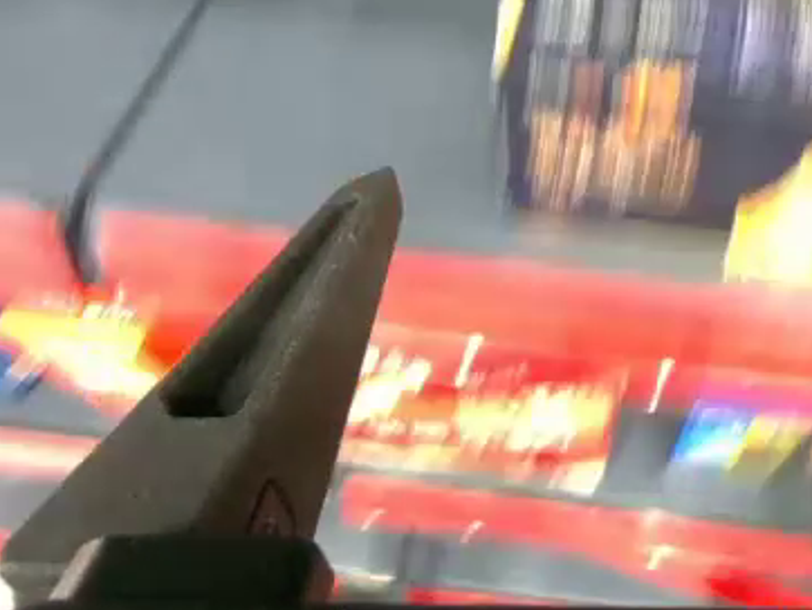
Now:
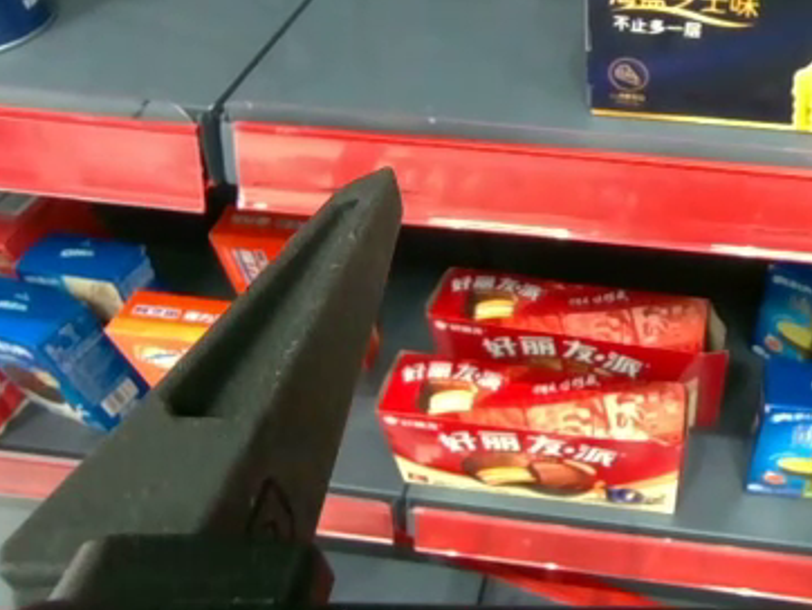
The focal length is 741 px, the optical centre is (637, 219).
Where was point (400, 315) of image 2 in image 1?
hidden
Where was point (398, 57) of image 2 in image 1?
[293, 128]
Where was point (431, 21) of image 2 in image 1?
[333, 71]
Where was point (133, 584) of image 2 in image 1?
on the gripper
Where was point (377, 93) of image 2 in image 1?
[270, 187]
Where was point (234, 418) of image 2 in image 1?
on the gripper
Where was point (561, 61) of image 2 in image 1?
[481, 143]
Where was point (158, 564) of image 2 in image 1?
on the gripper
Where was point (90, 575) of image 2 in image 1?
on the gripper
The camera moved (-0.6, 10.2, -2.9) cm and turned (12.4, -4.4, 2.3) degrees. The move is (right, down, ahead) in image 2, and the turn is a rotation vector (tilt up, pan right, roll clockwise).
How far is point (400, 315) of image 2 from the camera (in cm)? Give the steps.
In image 1: hidden, so can't triangulate
Depth ≈ 66.2 cm
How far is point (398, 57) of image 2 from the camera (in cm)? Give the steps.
In image 1: (293, 128)
Lens distortion: small
Without the rotation = (293, 128) rotated by (-12.4, 4.4, -2.3) degrees = (360, 302)
Disparity in y = 302 − 57 = 245 px
Pixels from centre = 302 − 219 = 83 px
Depth = (focal length × move down − pixels from centre × move ahead) / disparity = (741 × 10.2 − 83 × (-2.9)) / 245 = (7558.2 − (-240.7)) / 245 = 7798.9 / 245 = 31.8 cm
